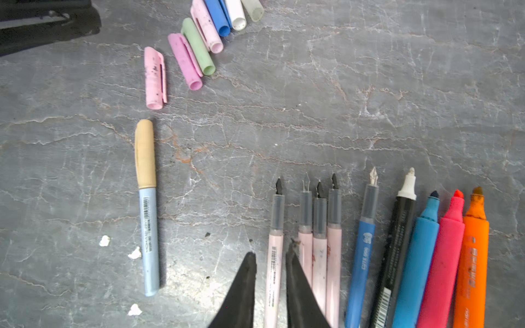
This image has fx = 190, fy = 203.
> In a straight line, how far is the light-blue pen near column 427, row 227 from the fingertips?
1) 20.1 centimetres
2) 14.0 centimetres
2
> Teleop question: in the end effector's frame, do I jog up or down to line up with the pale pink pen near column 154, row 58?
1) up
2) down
1
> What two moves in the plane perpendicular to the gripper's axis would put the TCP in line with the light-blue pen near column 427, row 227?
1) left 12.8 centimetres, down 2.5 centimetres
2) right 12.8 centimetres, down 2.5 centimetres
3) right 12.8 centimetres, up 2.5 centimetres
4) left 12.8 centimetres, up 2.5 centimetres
2
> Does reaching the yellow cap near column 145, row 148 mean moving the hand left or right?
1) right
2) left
2
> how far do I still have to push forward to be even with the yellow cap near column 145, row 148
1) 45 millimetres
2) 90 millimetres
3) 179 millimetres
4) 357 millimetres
2
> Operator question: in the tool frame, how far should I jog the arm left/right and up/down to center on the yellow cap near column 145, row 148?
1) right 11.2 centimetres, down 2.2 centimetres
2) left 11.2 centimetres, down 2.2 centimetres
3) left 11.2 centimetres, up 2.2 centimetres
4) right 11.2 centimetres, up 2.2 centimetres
3
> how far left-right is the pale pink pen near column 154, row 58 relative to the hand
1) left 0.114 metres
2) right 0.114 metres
1
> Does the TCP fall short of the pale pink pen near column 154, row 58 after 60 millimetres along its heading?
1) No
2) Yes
2
